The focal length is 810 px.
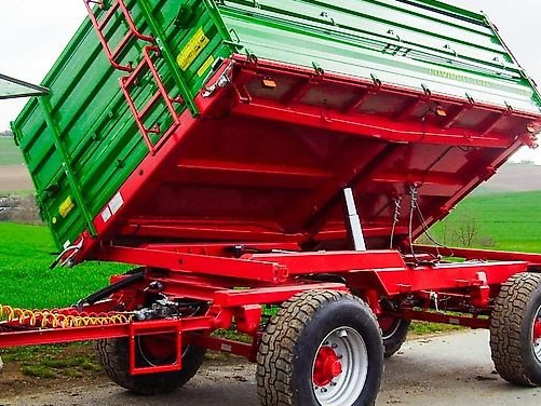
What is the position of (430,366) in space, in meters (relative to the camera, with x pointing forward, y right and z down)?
(8.49, 1.69, 1.72)

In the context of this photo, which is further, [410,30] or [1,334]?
[410,30]

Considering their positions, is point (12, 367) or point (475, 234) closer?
point (12, 367)

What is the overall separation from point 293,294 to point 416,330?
520 centimetres

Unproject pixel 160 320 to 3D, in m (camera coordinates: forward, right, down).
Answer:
(5.72, -0.76, 0.81)

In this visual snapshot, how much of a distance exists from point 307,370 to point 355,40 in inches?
117

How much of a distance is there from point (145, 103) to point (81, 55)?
1083 millimetres

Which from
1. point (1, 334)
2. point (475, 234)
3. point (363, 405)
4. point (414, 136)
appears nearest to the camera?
point (1, 334)

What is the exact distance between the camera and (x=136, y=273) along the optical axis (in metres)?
6.86

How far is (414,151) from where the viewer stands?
7764 millimetres

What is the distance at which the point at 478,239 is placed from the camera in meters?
27.9

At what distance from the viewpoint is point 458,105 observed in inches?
291

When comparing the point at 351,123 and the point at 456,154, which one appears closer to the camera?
the point at 351,123

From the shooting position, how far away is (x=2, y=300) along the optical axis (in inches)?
428

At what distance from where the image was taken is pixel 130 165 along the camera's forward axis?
639 cm

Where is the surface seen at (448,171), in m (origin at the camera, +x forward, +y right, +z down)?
(8.77, 1.96, -0.35)

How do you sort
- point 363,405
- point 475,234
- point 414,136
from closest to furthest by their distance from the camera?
point 363,405 < point 414,136 < point 475,234

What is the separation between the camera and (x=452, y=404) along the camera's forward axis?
6883 mm

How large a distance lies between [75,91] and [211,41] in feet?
5.85

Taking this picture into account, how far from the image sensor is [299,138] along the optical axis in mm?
6732

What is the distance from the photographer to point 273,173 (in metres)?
7.02

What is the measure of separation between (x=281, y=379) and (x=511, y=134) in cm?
452

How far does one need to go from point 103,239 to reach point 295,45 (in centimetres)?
225
